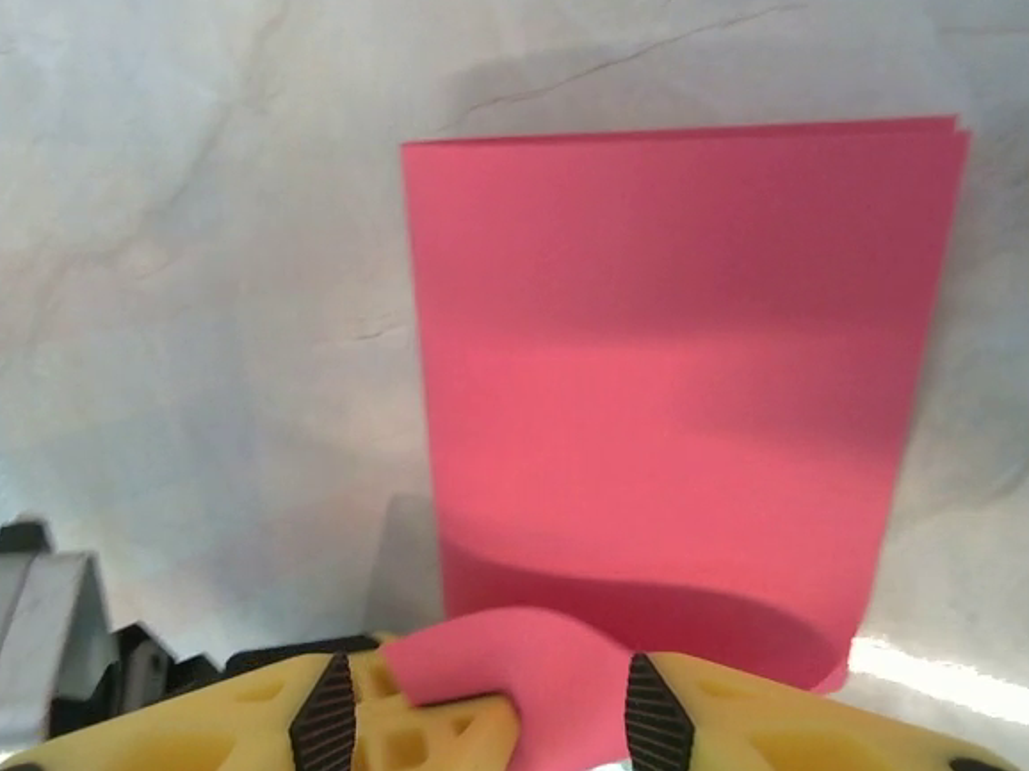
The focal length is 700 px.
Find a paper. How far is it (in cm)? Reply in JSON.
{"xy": [673, 323], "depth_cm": 12.5}
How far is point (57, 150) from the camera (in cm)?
25.7
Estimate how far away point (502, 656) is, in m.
0.17
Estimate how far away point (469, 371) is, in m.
0.16
